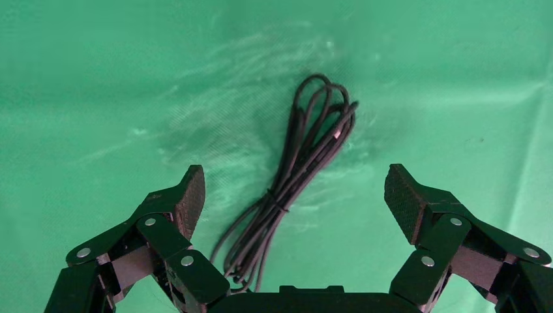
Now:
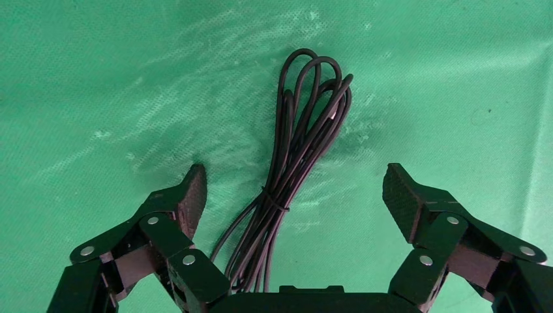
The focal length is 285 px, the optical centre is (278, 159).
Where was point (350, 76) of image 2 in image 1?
[356, 103]
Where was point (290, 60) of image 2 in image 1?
[305, 82]
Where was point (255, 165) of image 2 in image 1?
[267, 169]
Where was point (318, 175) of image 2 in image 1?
[320, 183]
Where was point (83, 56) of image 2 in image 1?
[130, 64]
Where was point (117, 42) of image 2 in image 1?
[159, 54]
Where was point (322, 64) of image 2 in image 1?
[333, 90]
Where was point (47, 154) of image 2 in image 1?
[91, 143]
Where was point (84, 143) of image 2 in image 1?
[122, 137]
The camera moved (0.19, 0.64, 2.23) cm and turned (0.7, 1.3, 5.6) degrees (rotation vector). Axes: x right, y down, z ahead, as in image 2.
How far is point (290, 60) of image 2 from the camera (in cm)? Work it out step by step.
Same point in image 1: (305, 82)
Lens distortion: small
Corrected for the turn = (305, 82) rotated by (-0.7, -1.3, -5.6) degrees = (291, 84)
Disparity in y = 84 - 60 = 24 px
Pixels from centre = 84 - 159 = -75 px
Depth = (focal length * move down - pixels from centre * move ahead) / disparity = (285 * 0.64 - (-75) * 2.23) / 24 = (182.4 - (-167.25)) / 24 = 349.65 / 24 = 14.6 cm
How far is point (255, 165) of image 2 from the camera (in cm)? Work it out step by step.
Same point in image 1: (267, 169)
Lens distortion: small
Corrected for the turn = (267, 169) rotated by (-0.7, -1.3, -5.6) degrees = (262, 174)
Disparity in y = 174 - 165 = 9 px, too small to triangulate
Depth ≈ 16.4 cm
